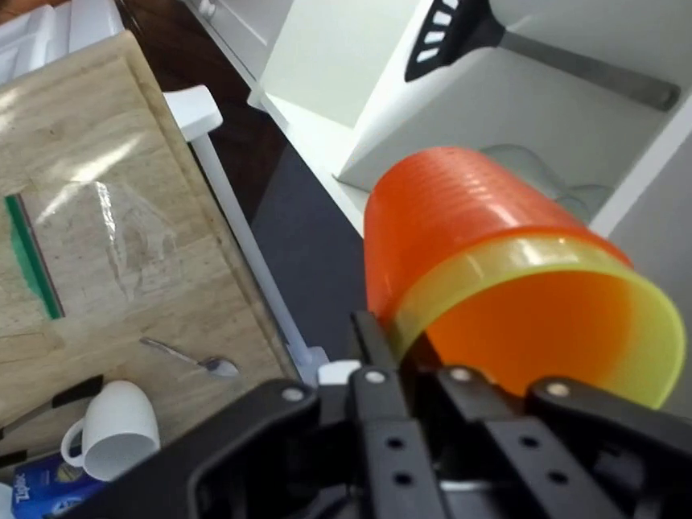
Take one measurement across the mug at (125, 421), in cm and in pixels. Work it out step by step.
Real span ≈ 10.2 cm
Opposite edges: (81, 450), (151, 405)
Apparent span = √((151 - 81)² + (450 - 405)²) = 83 px
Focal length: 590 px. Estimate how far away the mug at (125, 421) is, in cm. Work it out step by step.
Distance from the camera = focal length · real span / apparent span = 590 · 10.2 / 83 = 72.5 cm
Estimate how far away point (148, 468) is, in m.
0.10
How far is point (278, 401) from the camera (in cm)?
11.7
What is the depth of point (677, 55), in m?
0.52
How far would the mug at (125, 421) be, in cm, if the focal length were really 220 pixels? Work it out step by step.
Distance from the camera = focal length · real span / apparent span = 220 · 10.2 / 83 = 27.0 cm
